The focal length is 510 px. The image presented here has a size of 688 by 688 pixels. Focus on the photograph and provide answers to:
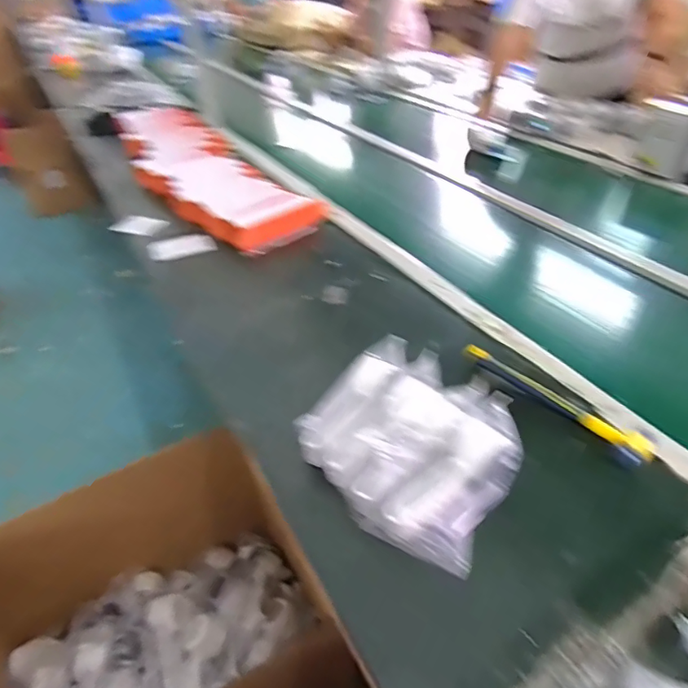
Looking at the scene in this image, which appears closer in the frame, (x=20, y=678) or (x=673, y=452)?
(x=673, y=452)

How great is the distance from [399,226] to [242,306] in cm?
96.9

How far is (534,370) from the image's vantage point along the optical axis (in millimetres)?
721

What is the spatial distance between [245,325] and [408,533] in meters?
1.44

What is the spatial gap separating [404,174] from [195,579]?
6.466ft

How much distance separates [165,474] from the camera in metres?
0.89

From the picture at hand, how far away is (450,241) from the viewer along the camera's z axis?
2.22 m

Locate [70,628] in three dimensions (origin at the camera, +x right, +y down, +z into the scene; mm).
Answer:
(-468, 488, 867)

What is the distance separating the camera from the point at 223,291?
1767 mm

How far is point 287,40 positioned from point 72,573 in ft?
8.16

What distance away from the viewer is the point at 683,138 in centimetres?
109.7

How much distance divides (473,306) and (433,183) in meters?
1.63

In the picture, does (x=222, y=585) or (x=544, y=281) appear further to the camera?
(x=544, y=281)

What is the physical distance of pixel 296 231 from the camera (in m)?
1.06

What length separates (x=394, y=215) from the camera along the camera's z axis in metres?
2.39

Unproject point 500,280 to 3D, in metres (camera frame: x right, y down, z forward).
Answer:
(0.613, -0.247, 1.977)

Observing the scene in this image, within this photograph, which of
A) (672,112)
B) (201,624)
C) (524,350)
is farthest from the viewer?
(672,112)

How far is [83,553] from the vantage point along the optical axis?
847 mm

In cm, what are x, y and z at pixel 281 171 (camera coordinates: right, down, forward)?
(-20.6, -56.9, 167.1)

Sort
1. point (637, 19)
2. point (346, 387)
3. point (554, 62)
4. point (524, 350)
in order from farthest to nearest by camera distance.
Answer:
point (554, 62) → point (637, 19) → point (524, 350) → point (346, 387)

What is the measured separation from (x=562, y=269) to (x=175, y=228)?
1333 mm

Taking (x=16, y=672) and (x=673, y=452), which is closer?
(x=673, y=452)

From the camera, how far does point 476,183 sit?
1.80 meters
